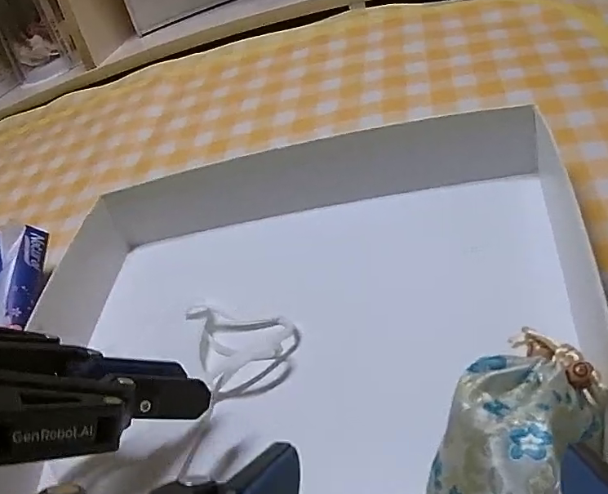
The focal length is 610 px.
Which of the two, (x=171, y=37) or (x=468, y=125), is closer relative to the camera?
(x=468, y=125)

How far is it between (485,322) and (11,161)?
611 mm

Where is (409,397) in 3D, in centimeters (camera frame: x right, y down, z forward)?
(4.8, 7.0, 27.5)

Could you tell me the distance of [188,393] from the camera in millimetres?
265

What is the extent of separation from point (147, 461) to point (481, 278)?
0.202 meters

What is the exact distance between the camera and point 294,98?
537 mm

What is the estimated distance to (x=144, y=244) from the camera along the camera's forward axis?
453 millimetres

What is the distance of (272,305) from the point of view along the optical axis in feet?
1.153

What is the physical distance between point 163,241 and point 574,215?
0.293 m

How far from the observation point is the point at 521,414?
189 millimetres

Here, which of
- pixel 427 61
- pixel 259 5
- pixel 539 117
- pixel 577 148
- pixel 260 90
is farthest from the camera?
pixel 259 5

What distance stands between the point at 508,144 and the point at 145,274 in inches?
10.23

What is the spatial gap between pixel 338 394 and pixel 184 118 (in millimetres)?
380

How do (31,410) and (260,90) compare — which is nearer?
(31,410)

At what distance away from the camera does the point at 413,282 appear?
32.9cm

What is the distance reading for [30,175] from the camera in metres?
0.624

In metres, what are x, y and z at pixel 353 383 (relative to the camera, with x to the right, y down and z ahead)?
(0.024, 0.066, 0.291)

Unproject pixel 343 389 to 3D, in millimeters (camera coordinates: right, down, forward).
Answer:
(18, 69, 291)

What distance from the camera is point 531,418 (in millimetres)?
186

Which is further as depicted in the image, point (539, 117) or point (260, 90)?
point (260, 90)

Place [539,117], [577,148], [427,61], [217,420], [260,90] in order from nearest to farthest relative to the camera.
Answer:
[217,420]
[539,117]
[577,148]
[427,61]
[260,90]

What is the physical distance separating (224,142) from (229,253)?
0.503 ft

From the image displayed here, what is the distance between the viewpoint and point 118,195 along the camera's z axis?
432 millimetres
